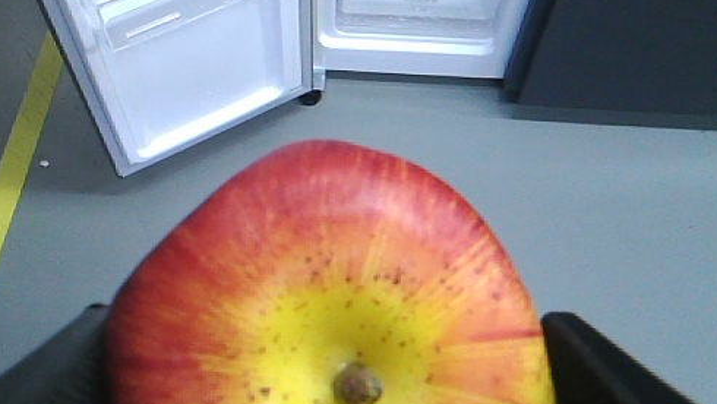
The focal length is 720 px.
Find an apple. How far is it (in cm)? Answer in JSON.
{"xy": [329, 368], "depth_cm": 10.4}
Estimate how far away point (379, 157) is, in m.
0.119
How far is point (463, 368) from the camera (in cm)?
10.4
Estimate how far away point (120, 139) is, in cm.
114.8
